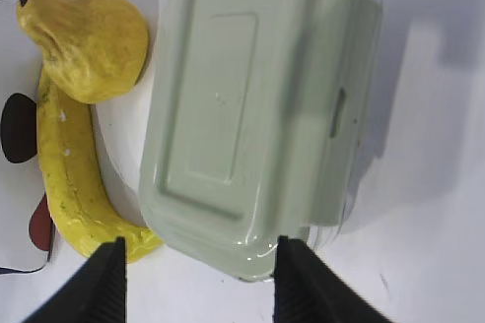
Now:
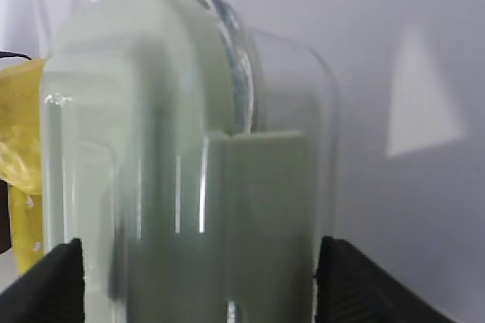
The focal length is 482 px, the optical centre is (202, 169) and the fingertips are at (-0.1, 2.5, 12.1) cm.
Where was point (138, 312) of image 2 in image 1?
[287, 89]
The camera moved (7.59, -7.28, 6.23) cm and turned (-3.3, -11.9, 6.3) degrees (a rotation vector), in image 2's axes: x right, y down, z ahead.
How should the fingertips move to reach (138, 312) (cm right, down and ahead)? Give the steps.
In image 1: (287, 89)
Lens distortion: small
Without the rotation = (287, 89) rotated by (3.3, 11.9, -6.3) degrees = (385, 39)
Disparity in y = 39 - 312 = -273 px
Pixels from centre = 39 - 169 = -130 px
Depth = (focal length * move down - pixels from centre * move ahead) / disparity = (482 * (-7.28) - (-130) * 6.23) / (-273) = (-3508.96 - (-809.9)) / (-273) = -2699.06 / (-273) = 9.9 cm
Right of the camera = (x - centre x) * depth / focal length = (138 - 202) * 9.9 / 482 = -1.3 cm
Down from the camera = (y - centre y) * depth / focal length = (312 - 169) * 9.9 / 482 = 2.9 cm
From the fingertips = (right, down, depth) - fingertips = (-1.3, 2.9, 9.9) - (-0.1, 2.5, 12.1) = (-1.2, 0.4, -2.2) cm
Between the fingers? yes
